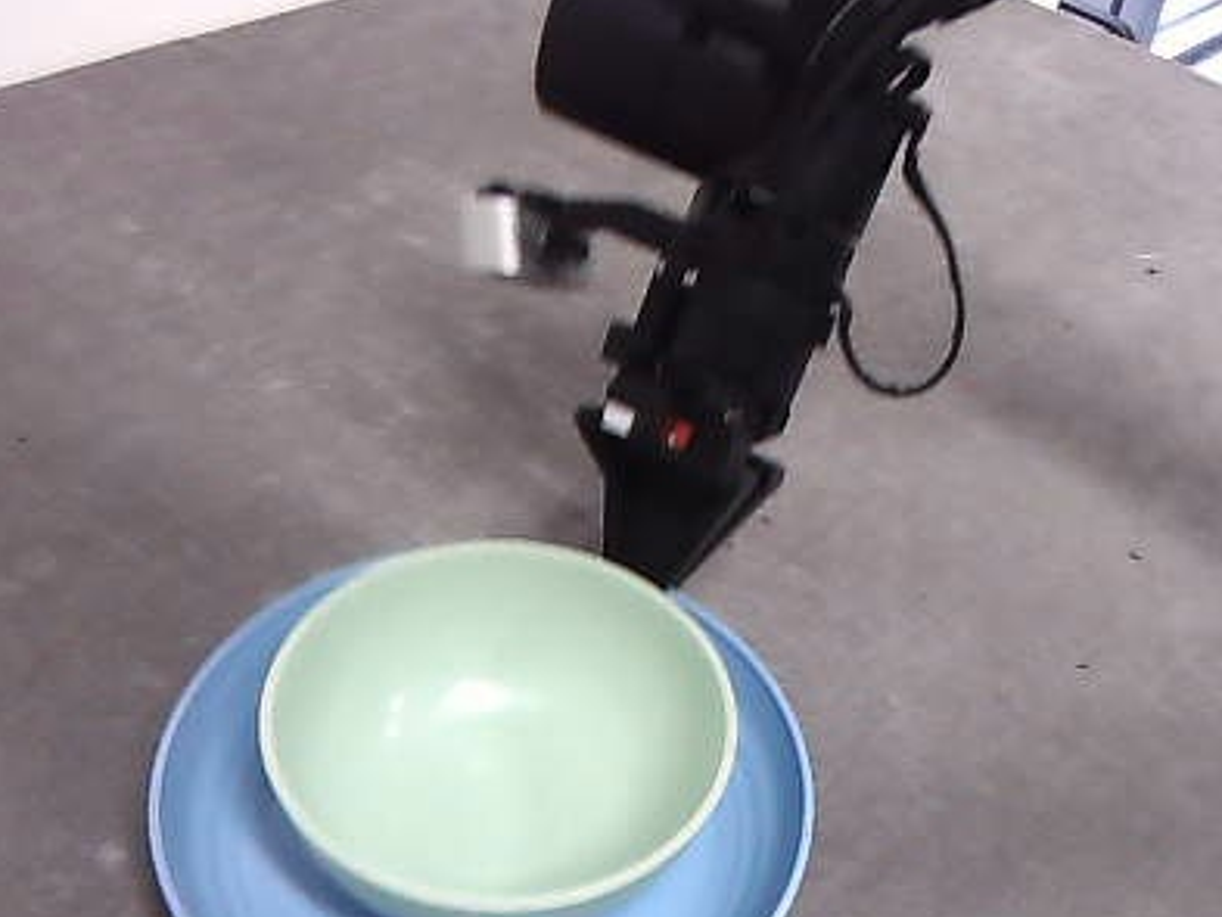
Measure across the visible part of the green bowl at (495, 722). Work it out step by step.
Real size ~ 14.1 cm
Edge pixels: (327, 864), (663, 596)
Apparent size = sqrt((663 - 327)**2 + (864 - 596)**2) = 430 px
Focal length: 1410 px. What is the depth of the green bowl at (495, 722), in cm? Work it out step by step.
Depth = focal length * real size / apparent size = 1410 * 14.1 / 430 = 46.2 cm
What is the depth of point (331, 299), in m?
0.69
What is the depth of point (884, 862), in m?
0.49
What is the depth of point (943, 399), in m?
0.70
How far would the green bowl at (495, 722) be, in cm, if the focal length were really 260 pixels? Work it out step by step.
Depth = focal length * real size / apparent size = 260 * 14.1 / 430 = 8.5 cm
